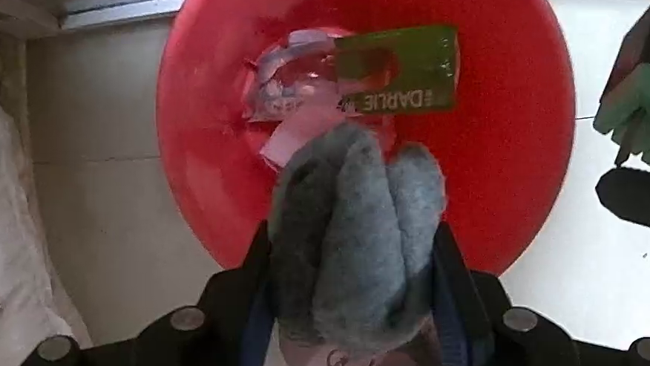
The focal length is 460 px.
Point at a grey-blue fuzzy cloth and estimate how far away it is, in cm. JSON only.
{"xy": [352, 224], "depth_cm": 9.4}
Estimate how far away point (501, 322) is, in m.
0.071
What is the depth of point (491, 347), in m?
0.065
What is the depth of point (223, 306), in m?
0.079
